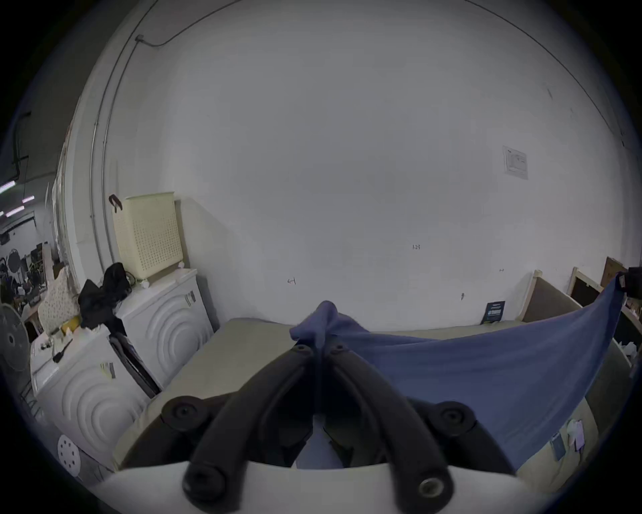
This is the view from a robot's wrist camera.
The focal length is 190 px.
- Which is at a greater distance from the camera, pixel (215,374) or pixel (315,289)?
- Pixel (315,289)
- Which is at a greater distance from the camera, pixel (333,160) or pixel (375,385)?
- Pixel (333,160)
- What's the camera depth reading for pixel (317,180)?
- About 83.5 centimetres
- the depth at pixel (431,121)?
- About 64.9 centimetres
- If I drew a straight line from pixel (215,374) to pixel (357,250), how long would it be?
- About 89.2 centimetres
